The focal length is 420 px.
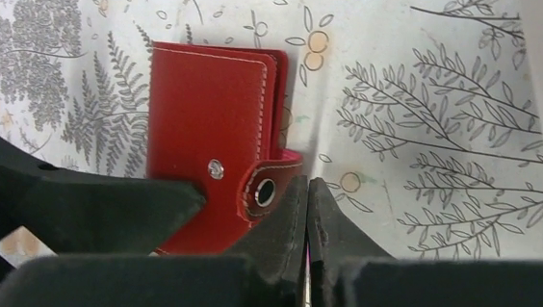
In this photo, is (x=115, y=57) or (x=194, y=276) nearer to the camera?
(x=194, y=276)

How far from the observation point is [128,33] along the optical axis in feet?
0.82

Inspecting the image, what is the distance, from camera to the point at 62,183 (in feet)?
0.64

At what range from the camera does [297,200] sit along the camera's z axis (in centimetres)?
11.6

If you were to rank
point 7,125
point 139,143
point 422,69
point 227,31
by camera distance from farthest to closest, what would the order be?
point 7,125 > point 139,143 > point 227,31 > point 422,69

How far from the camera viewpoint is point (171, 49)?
193 mm

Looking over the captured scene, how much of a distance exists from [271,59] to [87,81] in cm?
16.9

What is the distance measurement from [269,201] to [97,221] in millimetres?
85

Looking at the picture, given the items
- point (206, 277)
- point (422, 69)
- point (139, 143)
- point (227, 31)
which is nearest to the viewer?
point (206, 277)

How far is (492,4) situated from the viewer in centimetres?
12.6

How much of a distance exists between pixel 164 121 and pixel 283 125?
5.9 centimetres

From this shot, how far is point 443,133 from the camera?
13.8cm

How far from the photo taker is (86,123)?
282 millimetres

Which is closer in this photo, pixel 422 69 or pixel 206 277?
pixel 206 277

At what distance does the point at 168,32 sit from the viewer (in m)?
0.23

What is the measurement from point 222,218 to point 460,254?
98mm

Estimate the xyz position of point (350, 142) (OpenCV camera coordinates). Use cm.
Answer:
(3.1, -0.4, 16.1)

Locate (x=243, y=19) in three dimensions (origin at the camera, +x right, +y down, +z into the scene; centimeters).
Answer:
(-1.3, -6.2, 19.3)

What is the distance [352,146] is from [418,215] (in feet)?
0.12

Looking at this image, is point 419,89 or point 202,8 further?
point 202,8

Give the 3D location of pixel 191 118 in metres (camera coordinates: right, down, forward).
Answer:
(-0.035, -0.016, 0.190)

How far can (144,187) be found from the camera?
0.626 feet

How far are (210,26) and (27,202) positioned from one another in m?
0.12
